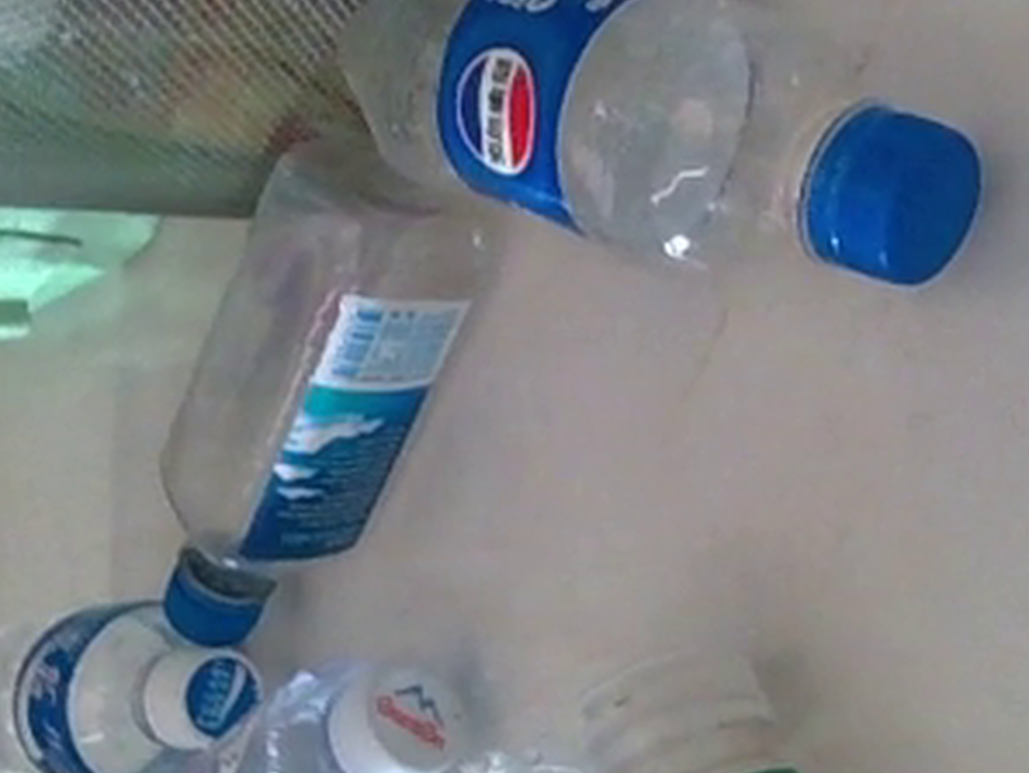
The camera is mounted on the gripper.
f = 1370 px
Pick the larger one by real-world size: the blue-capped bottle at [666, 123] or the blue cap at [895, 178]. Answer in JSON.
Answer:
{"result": "blue-capped bottle"}
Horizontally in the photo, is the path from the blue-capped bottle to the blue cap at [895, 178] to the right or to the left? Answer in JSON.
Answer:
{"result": "right"}
